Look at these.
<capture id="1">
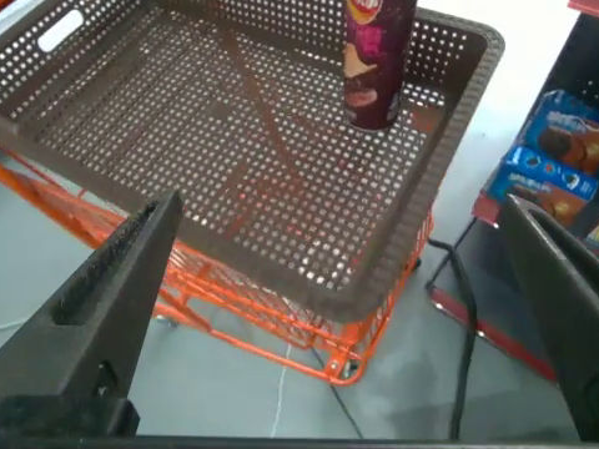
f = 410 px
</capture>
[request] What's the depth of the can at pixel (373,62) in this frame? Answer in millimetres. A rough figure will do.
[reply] ~374 mm.
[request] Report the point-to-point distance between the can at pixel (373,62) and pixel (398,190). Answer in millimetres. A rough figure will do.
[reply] ~129 mm.
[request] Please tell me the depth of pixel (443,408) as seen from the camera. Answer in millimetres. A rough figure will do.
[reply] ~994 mm.
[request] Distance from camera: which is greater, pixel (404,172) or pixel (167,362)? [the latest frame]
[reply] Pixel (167,362).
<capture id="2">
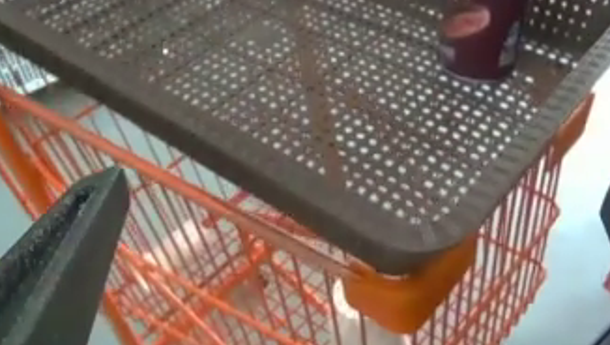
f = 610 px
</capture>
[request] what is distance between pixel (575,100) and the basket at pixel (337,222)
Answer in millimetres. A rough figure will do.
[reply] ~163 mm.
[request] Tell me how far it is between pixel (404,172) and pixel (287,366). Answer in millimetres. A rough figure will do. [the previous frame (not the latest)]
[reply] ~765 mm.
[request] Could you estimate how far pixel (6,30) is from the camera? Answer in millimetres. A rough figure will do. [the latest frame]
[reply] ~460 mm.
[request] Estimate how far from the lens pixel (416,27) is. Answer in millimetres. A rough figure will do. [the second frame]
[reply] ~561 mm.
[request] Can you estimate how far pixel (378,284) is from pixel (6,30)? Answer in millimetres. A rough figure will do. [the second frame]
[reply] ~335 mm.
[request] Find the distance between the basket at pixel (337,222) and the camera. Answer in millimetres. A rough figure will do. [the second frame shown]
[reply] ~310 mm.
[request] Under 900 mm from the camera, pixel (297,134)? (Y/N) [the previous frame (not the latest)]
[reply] Y.
